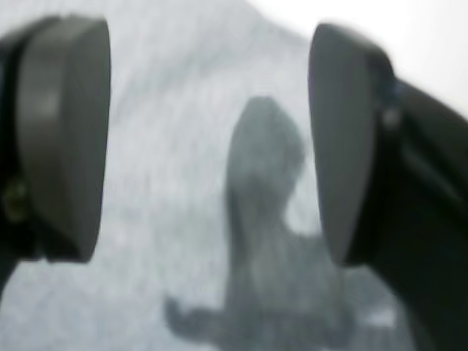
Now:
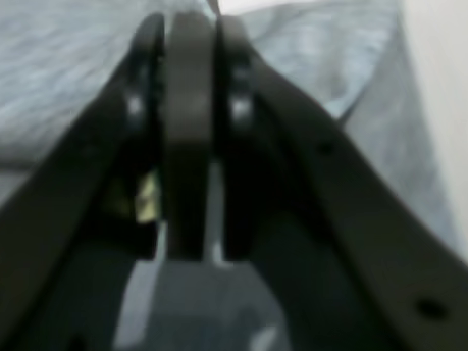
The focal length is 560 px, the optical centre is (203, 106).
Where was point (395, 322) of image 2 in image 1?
on the gripper
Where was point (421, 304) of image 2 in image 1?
on the gripper
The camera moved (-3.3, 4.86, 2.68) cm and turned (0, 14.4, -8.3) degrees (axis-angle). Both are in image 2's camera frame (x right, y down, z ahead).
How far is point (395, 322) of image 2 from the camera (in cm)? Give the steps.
Same point in image 1: it moves with the camera, so can't triangulate
Depth by eye ≈ 5.3 cm
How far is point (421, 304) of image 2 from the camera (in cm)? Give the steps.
Same point in image 1: it moves with the camera, so can't triangulate
Depth by eye ≈ 5.6 cm
